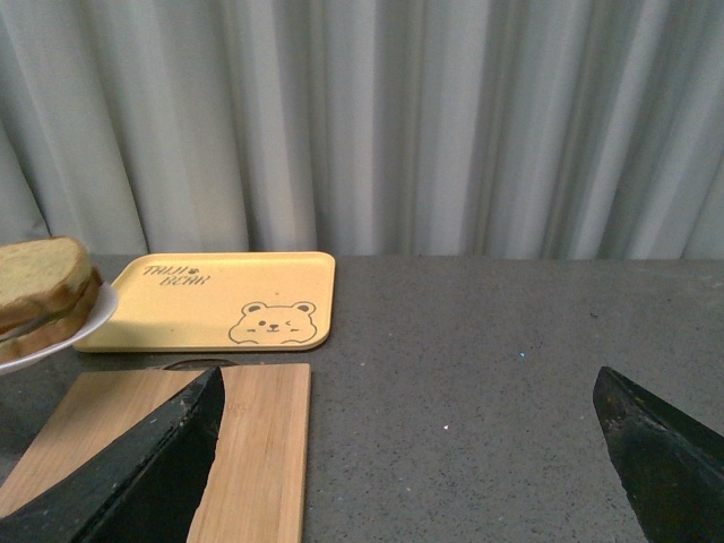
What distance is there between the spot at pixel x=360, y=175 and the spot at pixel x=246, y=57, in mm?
approximately 222 mm
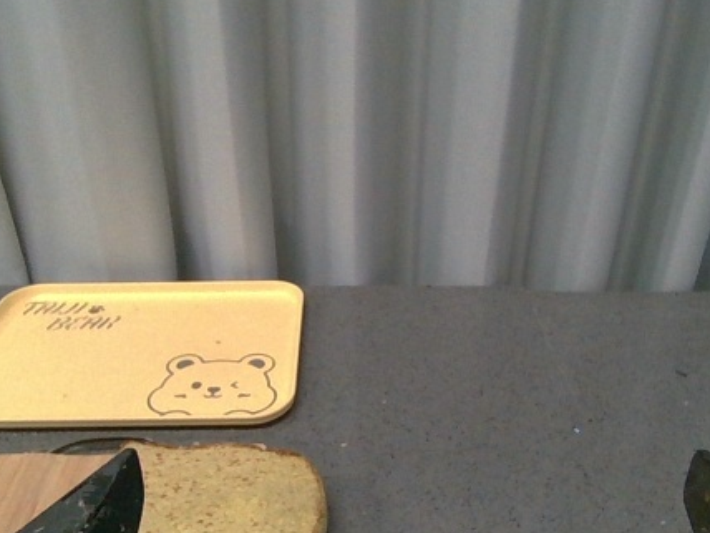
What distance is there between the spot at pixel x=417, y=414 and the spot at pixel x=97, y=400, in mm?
approximately 268 mm
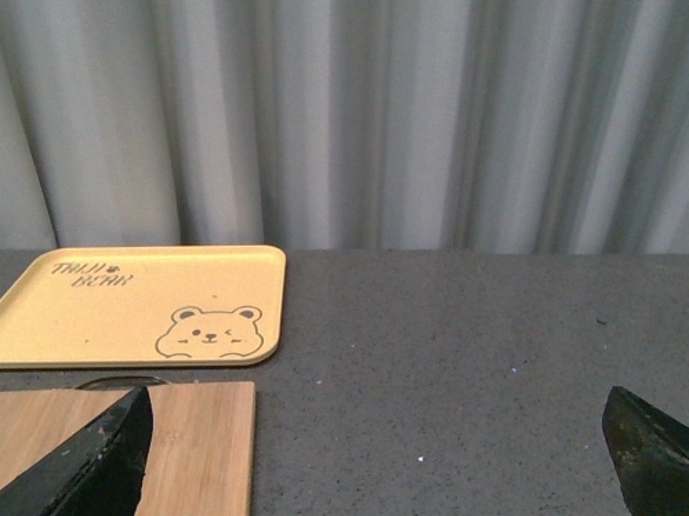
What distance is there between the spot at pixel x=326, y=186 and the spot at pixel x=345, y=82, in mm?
approximately 128 mm
